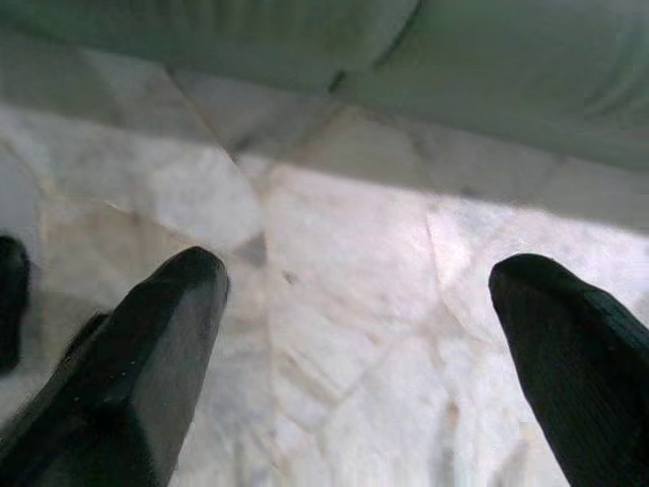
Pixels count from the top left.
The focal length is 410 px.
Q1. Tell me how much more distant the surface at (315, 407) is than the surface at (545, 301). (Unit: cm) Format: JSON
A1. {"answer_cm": 59.5}

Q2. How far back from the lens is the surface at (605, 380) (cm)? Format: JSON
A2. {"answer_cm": 6.4}

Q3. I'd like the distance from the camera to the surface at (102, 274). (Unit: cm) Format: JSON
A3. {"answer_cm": 60.7}

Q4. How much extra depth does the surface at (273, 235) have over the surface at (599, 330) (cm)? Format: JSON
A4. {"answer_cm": 59.3}

